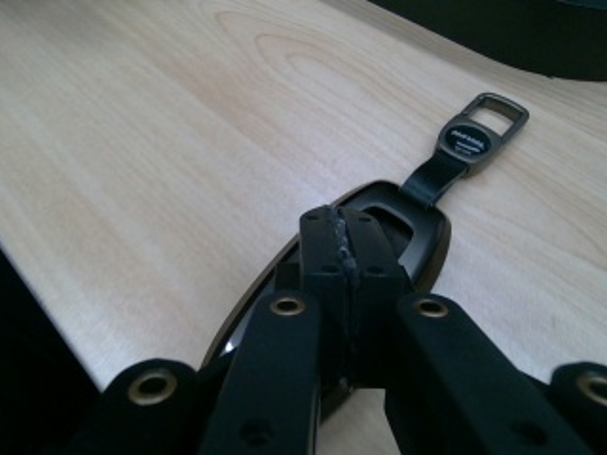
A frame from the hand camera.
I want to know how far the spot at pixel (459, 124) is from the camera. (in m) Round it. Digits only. 0.15
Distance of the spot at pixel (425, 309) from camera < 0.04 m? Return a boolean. false
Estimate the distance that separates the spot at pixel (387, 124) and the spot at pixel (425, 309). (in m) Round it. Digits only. 0.11
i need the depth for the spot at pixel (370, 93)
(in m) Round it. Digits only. 0.17
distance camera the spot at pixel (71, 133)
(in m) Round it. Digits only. 0.17
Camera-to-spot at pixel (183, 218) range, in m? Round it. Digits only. 0.14
